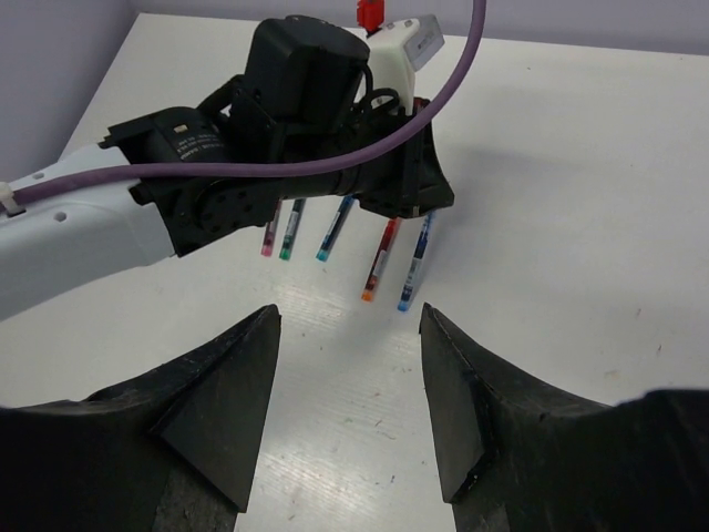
Input: Would you say pixel (234, 508) sits under 6cm away from the camera? True or false?
Output: False
Input: is the orange-tipped pen at (379, 261) closer than 20cm to the camera
True or false?
Output: False
Input: In this photo, does pixel (222, 275) lie less than 70cm from the point the shot was taken from? True or false?
Output: True
Input: In this picture, how far from the camera is the blue pen at (415, 265)? Use cm.
Output: 46.8
Input: What's the length of the vector from the green-tipped pen at (290, 229) to the orange-tipped pen at (379, 261)? Use cm.
Output: 11.7
